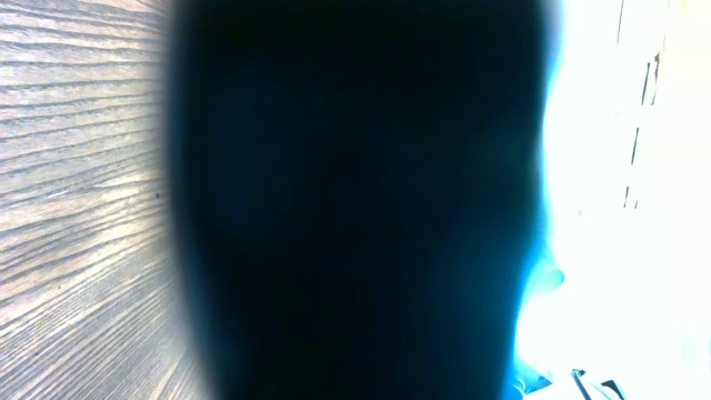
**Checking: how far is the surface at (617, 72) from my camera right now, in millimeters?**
~825 mm

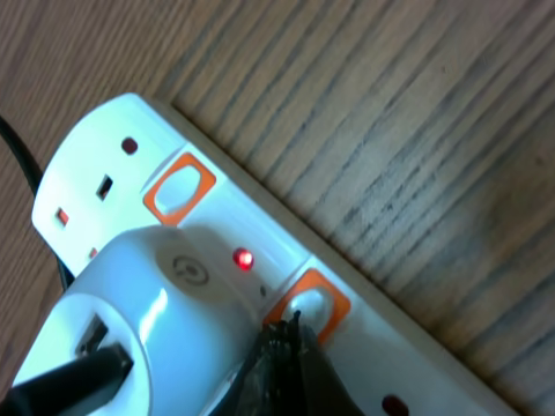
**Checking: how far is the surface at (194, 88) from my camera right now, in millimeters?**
~143 mm

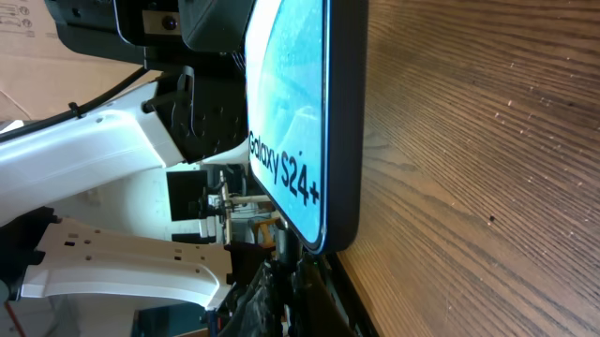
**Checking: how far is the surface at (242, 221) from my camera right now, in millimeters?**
~2587 mm

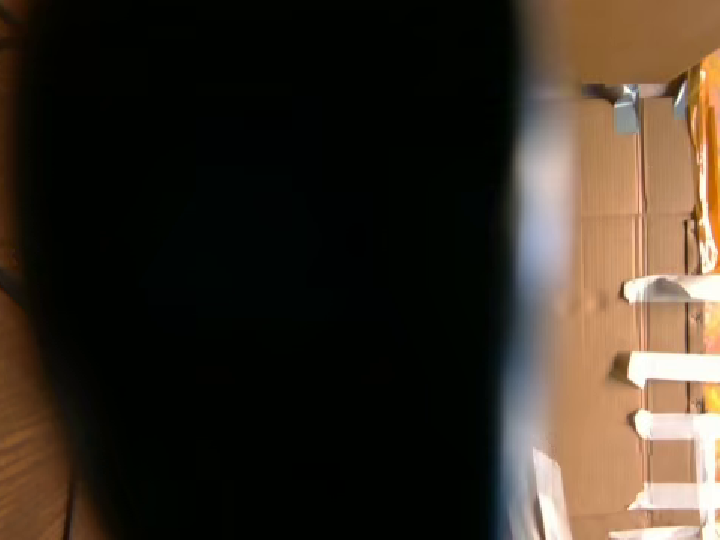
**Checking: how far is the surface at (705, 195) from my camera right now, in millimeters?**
~823 mm

